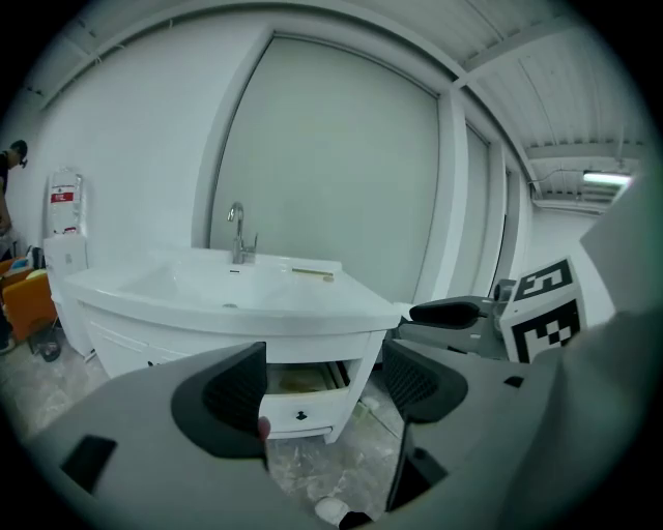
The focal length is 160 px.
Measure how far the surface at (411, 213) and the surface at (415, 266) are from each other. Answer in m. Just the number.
0.411
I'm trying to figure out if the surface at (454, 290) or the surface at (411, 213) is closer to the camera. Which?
surface at (411, 213)
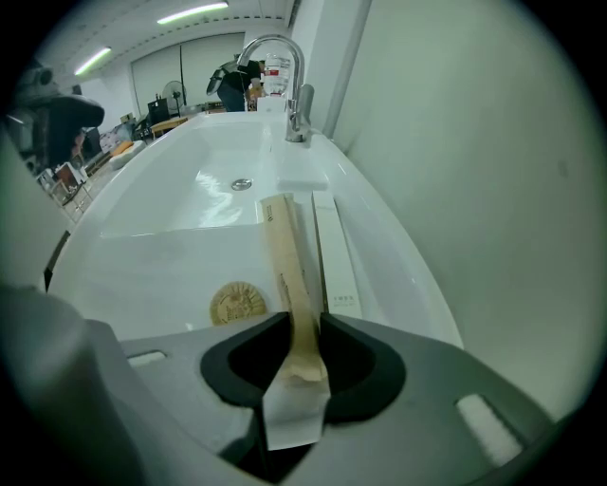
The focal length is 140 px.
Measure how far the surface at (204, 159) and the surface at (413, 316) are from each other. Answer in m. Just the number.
0.713
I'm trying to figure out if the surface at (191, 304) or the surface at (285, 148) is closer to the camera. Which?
surface at (191, 304)
